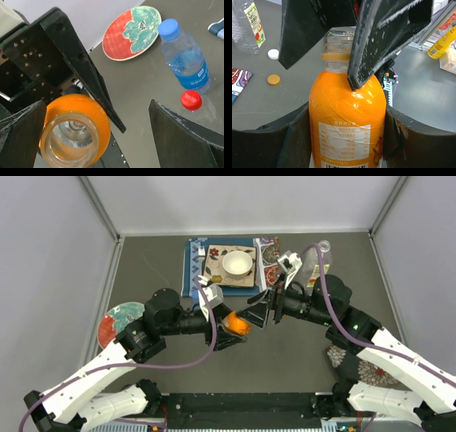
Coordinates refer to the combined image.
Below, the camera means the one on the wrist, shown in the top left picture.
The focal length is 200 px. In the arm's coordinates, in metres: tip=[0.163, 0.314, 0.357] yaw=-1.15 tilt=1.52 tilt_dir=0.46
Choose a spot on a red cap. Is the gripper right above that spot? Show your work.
Red cap: at (191, 100)
Spot straight below the gripper: (105, 110)
Gap right in the picture ≈ 0.048 m
Gap up in the picture ≈ 0.075 m
Picture right, in the arm's axes = (cos(yaw), sin(yaw)) = (cos(-1.15), sin(-1.15)) = (0.408, -0.913)
Picture up, in the arm's axes = (-sin(yaw), cos(yaw)) = (0.913, 0.408)
Move = gap right × picture right + gap up × picture up = 0.048 × (0.408, -0.913) + 0.075 × (0.913, 0.408) = (0.088, -0.013) m
New position = tip + move = (0.163, 0.314) + (0.088, -0.013) = (0.251, 0.301) m
Distance to move = √(0.088² + (-0.013)²) = 0.089 m
Lined up (within 0.02 m)? 0.089 ≥ 0.02, so no
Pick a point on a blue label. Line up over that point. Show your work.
Blue label: at (194, 79)
Spot straight below the gripper: (105, 110)
Gap right in the picture ≈ 0.058 m
Gap up in the picture ≈ 0.152 m
Picture right, in the arm's axes = (cos(yaw), sin(yaw)) = (cos(-1.15), sin(-1.15)) = (0.408, -0.913)
Picture up, in the arm's axes = (-sin(yaw), cos(yaw)) = (0.913, 0.408)
Move = gap right × picture right + gap up × picture up = 0.058 × (0.408, -0.913) + 0.152 × (0.913, 0.408) = (0.162, 0.009) m
New position = tip + move = (0.163, 0.314) + (0.162, 0.009) = (0.325, 0.323) m
Distance to move = √(0.162² + 0.009²) = 0.162 m
Already lined up (within 0.02 m)? 0.162 ≥ 0.02, so no
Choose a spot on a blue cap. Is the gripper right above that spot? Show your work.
Blue cap: at (170, 30)
Spot straight below the gripper: (105, 110)
Gap right in the picture ≈ 0.055 m
Gap up in the picture ≈ 0.167 m
Picture right, in the arm's axes = (cos(yaw), sin(yaw)) = (cos(-1.15), sin(-1.15)) = (0.408, -0.913)
Picture up, in the arm's axes = (-sin(yaw), cos(yaw)) = (0.913, 0.408)
Move = gap right × picture right + gap up × picture up = 0.055 × (0.408, -0.913) + 0.167 × (0.913, 0.408) = (0.175, 0.018) m
New position = tip + move = (0.163, 0.314) + (0.175, 0.018) = (0.338, 0.332) m
Distance to move = √(0.175² + 0.018²) = 0.176 m
Lined up (within 0.02 m)? 0.176 ≥ 0.02, so no
